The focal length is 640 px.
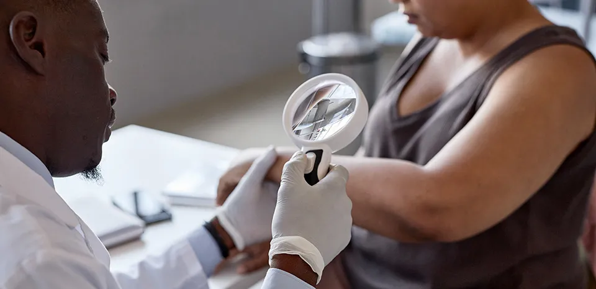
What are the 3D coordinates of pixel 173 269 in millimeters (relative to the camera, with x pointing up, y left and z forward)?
(-216, 216, 1115)

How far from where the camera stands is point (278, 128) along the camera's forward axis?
355 cm

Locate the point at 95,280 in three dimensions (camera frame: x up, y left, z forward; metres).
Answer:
(-0.15, 0.22, 0.69)

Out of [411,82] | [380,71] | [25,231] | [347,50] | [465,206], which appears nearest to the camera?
[25,231]

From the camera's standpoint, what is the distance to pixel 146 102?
3.51 metres

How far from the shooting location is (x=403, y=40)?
135 inches

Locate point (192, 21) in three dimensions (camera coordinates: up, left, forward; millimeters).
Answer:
(700, 599, 3666)

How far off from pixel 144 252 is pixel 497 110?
0.65 metres

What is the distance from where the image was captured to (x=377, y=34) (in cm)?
354

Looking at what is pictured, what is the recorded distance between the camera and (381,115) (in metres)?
1.33

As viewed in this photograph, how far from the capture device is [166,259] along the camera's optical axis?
1109 mm

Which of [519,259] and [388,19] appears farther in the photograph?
[388,19]

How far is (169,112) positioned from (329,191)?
2.88m

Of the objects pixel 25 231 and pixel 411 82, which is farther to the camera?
pixel 411 82

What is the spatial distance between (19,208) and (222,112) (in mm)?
3072

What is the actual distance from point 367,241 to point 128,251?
18.1 inches

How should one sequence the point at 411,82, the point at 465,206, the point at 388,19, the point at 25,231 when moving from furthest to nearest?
the point at 388,19 > the point at 411,82 > the point at 465,206 > the point at 25,231

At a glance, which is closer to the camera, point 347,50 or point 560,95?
point 560,95

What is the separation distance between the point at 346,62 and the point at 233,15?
133cm

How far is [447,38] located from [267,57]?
3099mm

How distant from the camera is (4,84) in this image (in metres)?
0.71

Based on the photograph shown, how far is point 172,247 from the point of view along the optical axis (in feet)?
3.72

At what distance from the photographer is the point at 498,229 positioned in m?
1.16
